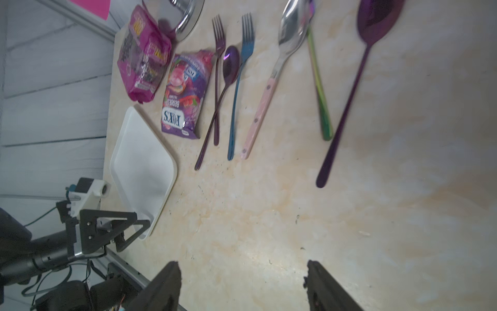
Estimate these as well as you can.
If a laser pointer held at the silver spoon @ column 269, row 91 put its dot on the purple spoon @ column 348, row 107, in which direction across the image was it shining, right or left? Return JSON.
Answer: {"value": "right"}
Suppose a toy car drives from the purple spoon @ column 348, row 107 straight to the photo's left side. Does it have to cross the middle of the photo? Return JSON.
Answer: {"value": "yes"}
